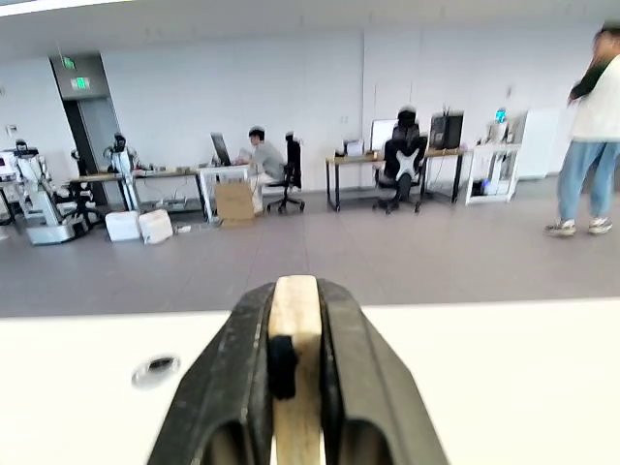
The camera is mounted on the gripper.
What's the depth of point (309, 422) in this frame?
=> 2.9in
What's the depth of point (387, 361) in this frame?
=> 2.5in
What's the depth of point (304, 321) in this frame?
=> 2.9in
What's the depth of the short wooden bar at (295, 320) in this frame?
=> 2.9in
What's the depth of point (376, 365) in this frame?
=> 2.4in
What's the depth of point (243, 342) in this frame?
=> 2.7in
